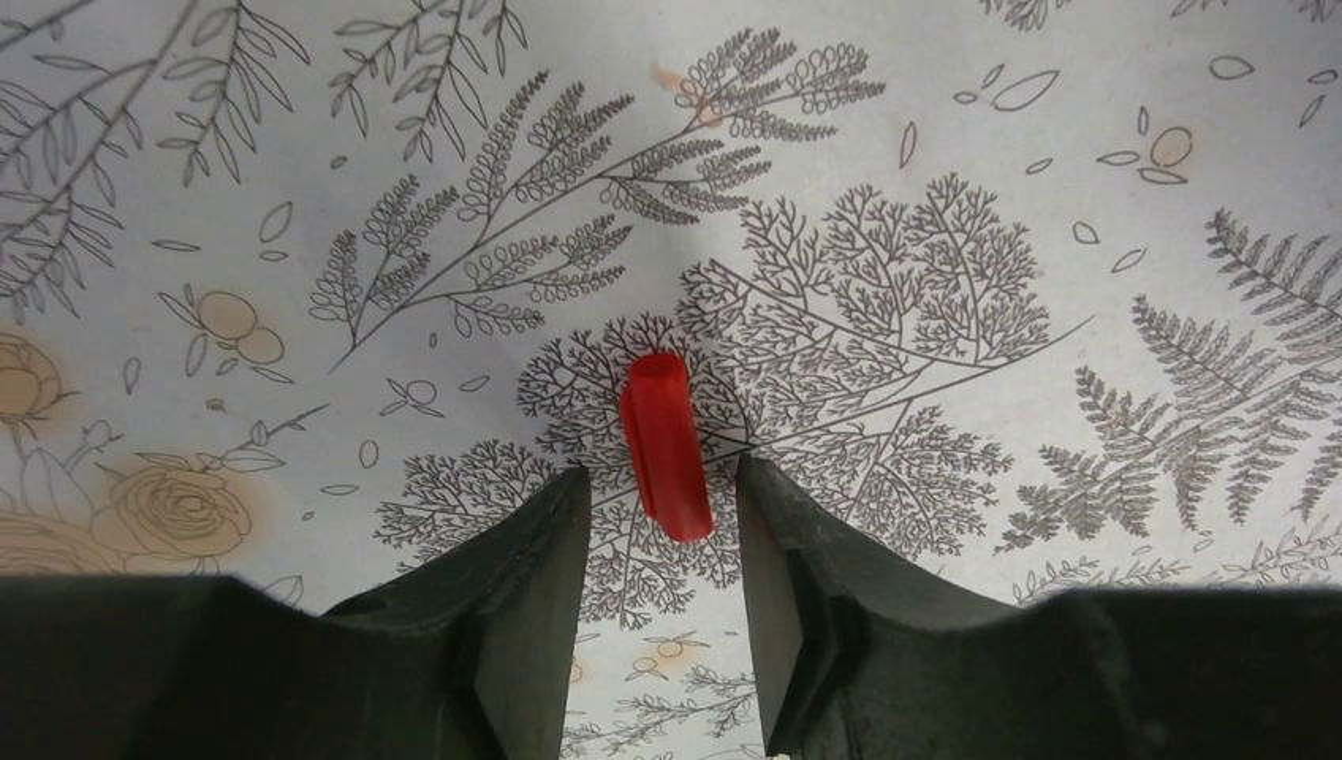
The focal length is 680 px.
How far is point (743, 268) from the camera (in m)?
0.128
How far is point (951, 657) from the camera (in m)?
0.042
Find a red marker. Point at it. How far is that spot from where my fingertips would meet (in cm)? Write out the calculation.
Where the fingertips would meet: pixel (664, 473), depth ≈ 14.9 cm
Red marker: pixel (659, 428), depth ≈ 13.4 cm
Ahead = object depth - fingertip depth = 13.4 - 14.9 = -1.5 cm
Right of the fingertips ≈ -0.1 cm
Down from the fingertips ≈ -1.1 cm
Distance = sqrt(ahead^2 + right^2 + down^2) = sqrt((-1.5)^2 + (-0.1)^2 + (-1.1)^2) = 1.9 cm
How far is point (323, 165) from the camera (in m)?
0.113
